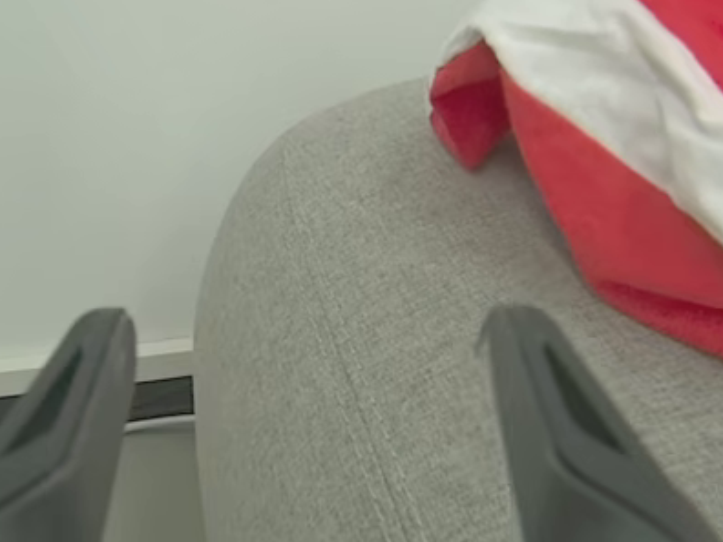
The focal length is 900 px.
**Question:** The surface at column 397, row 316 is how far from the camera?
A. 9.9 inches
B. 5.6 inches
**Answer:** A. 9.9 inches

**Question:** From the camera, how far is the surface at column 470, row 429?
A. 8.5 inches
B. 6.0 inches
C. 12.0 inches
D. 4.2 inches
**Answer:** A. 8.5 inches

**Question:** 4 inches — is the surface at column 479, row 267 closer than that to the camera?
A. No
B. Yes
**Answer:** A. No

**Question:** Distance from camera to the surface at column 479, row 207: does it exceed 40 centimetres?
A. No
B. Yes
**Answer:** A. No

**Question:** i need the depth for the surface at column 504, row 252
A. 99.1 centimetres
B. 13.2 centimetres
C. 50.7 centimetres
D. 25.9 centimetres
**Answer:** D. 25.9 centimetres

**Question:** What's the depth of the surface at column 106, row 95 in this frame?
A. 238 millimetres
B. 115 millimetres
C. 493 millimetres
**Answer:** C. 493 millimetres

